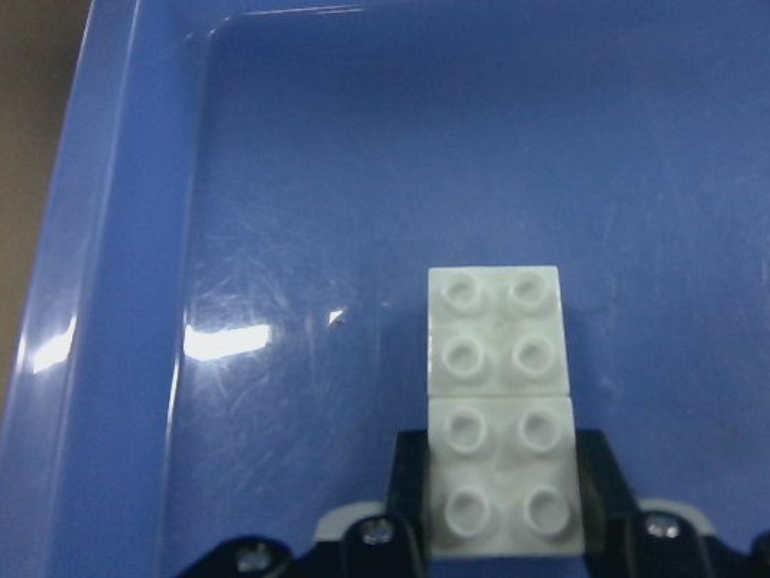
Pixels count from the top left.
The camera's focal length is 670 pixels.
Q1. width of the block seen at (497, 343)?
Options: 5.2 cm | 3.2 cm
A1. 3.2 cm

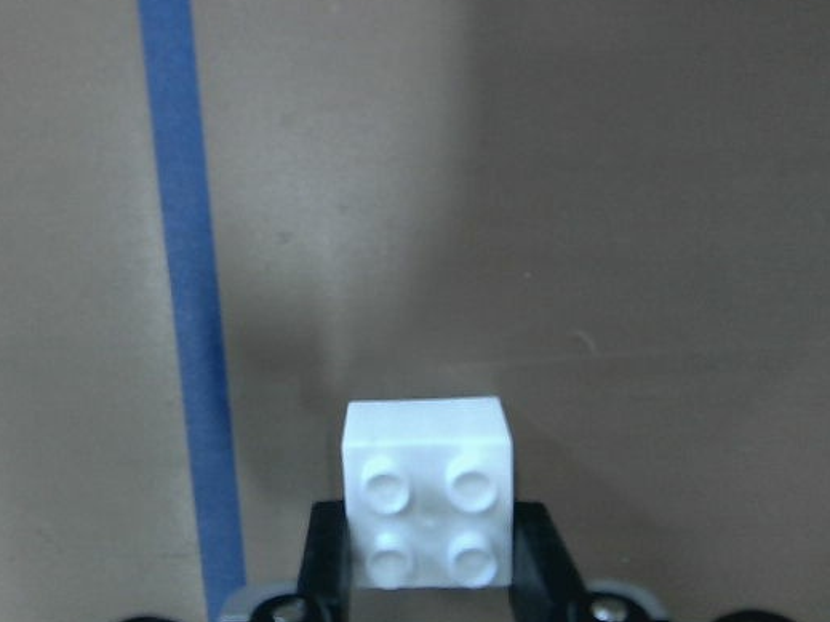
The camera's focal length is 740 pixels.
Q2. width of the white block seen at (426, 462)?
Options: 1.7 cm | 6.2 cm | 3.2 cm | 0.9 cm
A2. 3.2 cm

